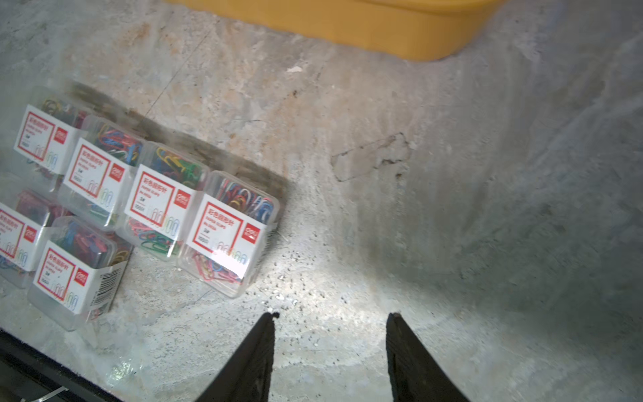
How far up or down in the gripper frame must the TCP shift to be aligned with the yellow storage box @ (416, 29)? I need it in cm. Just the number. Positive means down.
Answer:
-10.9
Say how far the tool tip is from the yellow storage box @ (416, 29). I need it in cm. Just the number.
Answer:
14.3
